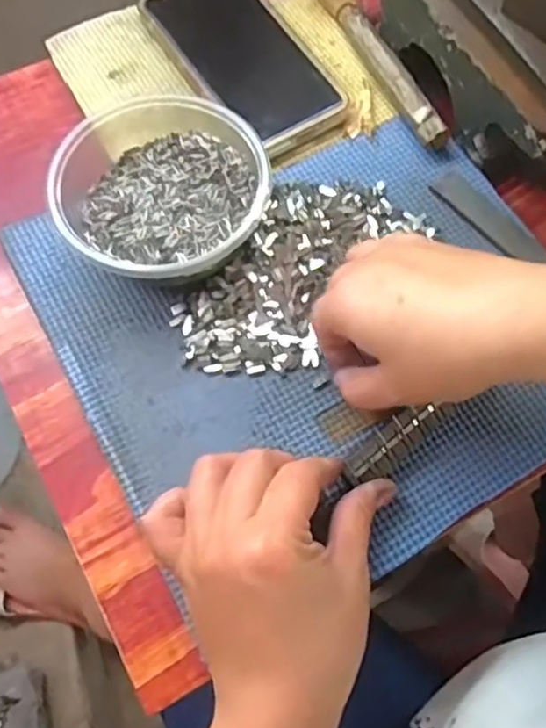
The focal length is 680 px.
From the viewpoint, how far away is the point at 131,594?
0.342 metres

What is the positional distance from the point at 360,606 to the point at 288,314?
159mm

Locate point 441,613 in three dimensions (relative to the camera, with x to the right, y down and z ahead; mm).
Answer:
(255, 375, 995)

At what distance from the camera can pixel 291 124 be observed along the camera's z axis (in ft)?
1.419

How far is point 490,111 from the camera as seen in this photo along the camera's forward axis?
0.378 metres

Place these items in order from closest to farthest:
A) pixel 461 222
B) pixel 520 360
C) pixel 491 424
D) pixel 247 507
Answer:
pixel 520 360
pixel 247 507
pixel 491 424
pixel 461 222

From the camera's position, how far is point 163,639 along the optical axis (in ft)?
1.096

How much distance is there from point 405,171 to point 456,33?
0.266 feet

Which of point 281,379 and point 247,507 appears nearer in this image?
point 247,507

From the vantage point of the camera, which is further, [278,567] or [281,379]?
[281,379]

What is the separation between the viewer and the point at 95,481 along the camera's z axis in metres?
0.364

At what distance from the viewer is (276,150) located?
1.391ft

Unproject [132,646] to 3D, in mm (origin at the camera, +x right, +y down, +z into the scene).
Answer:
(-66, 136, 333)

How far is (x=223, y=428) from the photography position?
361mm

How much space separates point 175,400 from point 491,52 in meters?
0.260

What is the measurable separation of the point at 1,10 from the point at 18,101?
0.232 metres

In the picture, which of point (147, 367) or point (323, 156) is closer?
point (147, 367)

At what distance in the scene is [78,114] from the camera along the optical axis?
0.465 meters

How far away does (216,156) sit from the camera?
0.393 m

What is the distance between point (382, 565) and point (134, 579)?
0.123 meters

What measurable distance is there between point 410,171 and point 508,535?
614 mm

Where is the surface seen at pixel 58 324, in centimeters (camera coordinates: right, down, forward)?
(-11.8, -2.2, 39.1)

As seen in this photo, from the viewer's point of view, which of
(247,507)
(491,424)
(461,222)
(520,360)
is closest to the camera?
(520,360)
